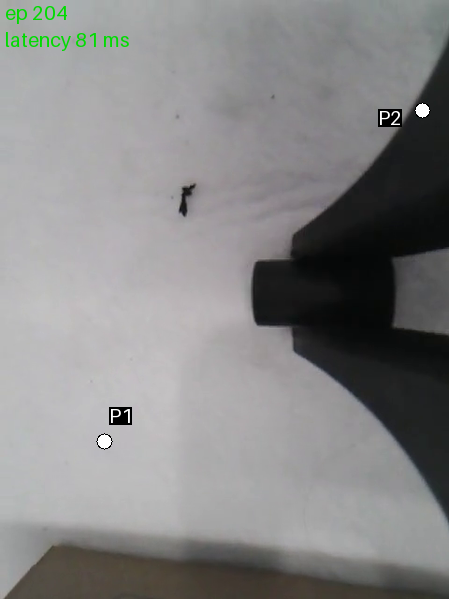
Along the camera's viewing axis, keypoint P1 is 0.138 m out.
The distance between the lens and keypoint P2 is 0.065 m.
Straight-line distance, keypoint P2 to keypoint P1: 0.117 m.
